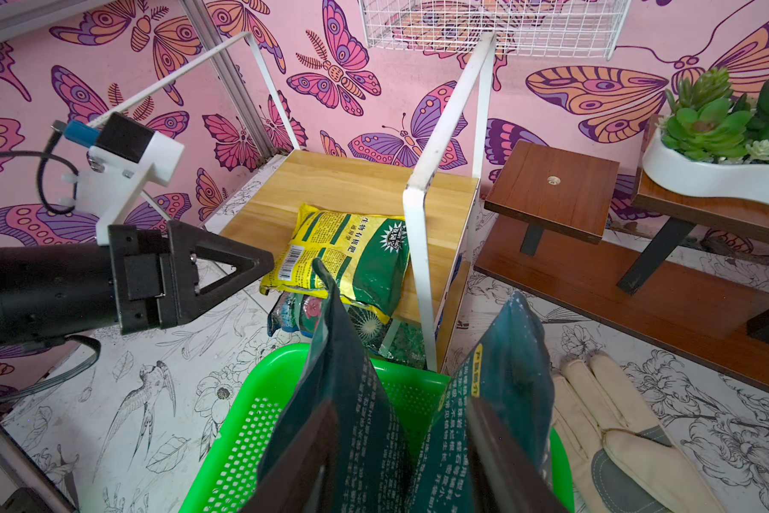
quick one: gripper goes right, does it move away from the teal bag near (502,372)? Reply YES or NO.
NO

To reach the cream glove, does the basket near (223,487) need to go left or right, judging by the image?
Right

When the yellow packet is moved to the basket near (223,487), does it go right or left in the photo?
Left

Moving 10 centimeters along the pointing direction, do the gripper's fingertips undershoot the cream glove? Reply YES or NO.
YES

Look at the teal bag near (502,372). Is the yellow packet farther from the camera than that, or closer?
Farther

Does moving the teal bag near (502,372) to where the basket near (223,487) is mean moving it farther from the camera or closer to the camera?
Farther

Take the teal bag near (502,372) as the reference point: in the frame, is the cream glove up or down from it?
Down

